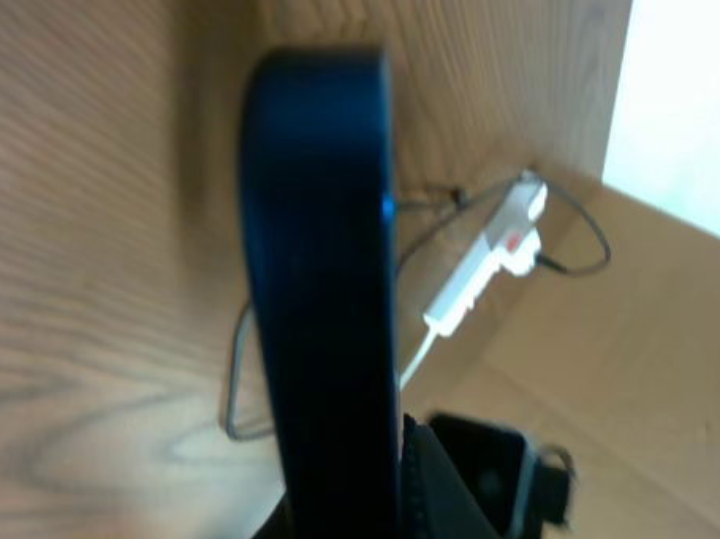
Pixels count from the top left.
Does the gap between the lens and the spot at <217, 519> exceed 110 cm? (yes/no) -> no
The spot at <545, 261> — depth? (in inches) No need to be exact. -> I'd say 38 in.
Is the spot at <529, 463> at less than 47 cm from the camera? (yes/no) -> yes
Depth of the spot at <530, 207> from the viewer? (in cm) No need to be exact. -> 57 cm or so.
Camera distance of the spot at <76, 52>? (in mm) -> About 166 mm from the camera.
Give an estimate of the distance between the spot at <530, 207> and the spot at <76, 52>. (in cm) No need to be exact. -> Around 49 cm.
